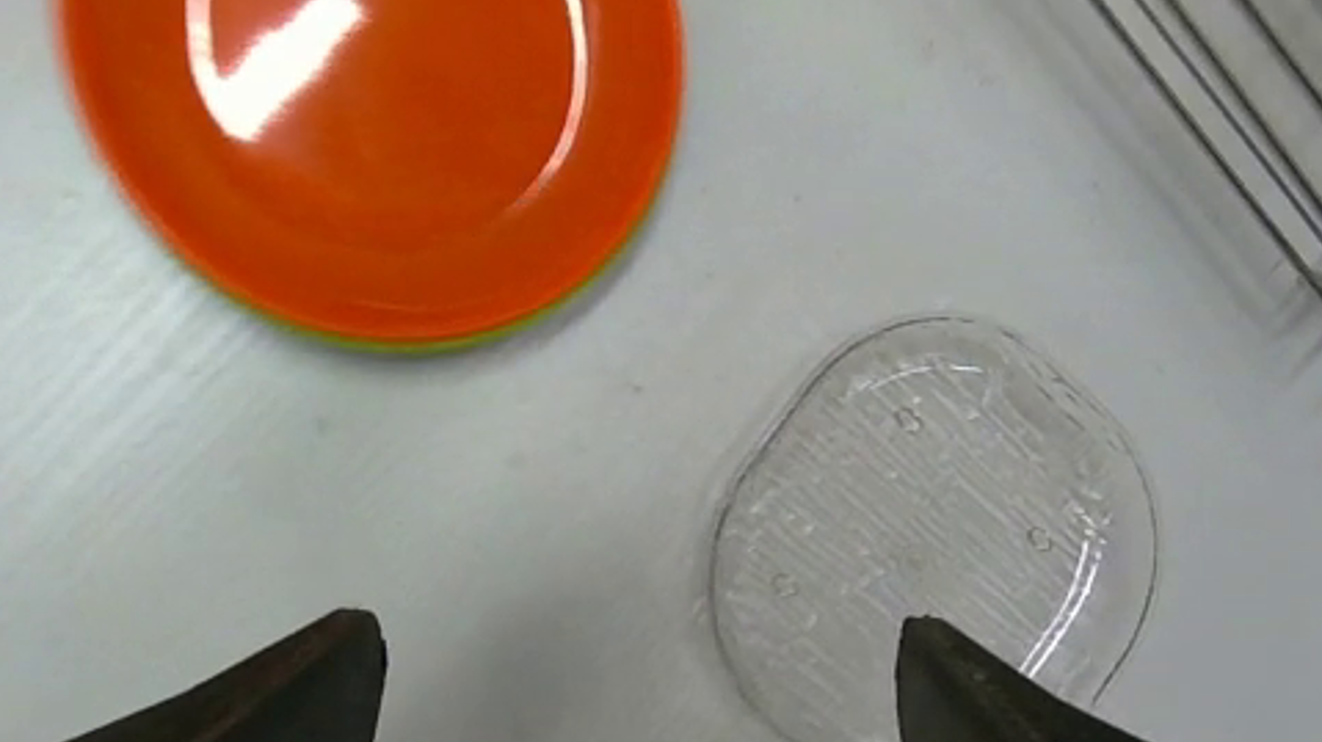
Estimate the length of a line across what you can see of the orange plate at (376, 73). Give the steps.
True size ≈ 14.8 cm
Edge pixels: (78, 96), (680, 96)
Apparent size = 680 - 78 = 602 px
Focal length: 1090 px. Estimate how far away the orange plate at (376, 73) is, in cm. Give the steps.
Depth = focal length × true size / apparent size = 1090 × 14.8 / 602 = 26.8 cm
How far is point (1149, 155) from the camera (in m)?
0.359
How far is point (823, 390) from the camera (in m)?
0.336
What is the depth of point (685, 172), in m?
0.319
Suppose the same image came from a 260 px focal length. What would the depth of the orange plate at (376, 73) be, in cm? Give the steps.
Depth = focal length × true size / apparent size = 260 × 14.8 / 602 = 6.4 cm
